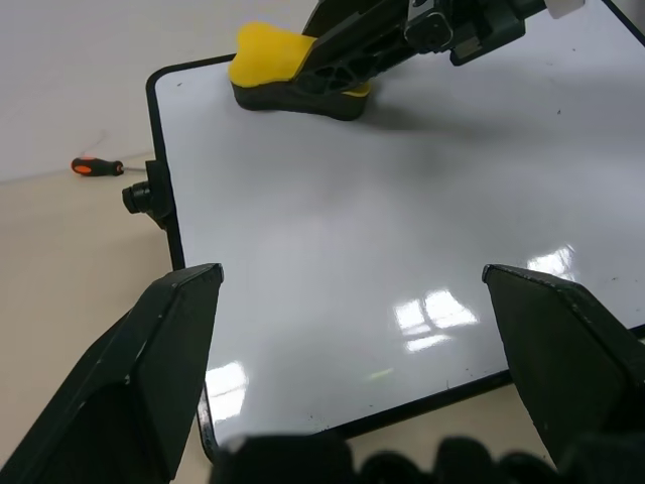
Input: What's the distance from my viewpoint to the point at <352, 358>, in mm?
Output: Roughly 152 millimeters.
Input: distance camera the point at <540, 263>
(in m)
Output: 0.164 meters, roughly.
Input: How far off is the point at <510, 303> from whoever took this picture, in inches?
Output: Roughly 3.7 inches.
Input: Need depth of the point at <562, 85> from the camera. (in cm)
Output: It's about 20.4 centimeters away.
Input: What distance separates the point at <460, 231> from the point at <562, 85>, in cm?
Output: The distance is about 10.7 centimeters.
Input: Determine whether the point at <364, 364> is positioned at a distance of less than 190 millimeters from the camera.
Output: Yes.
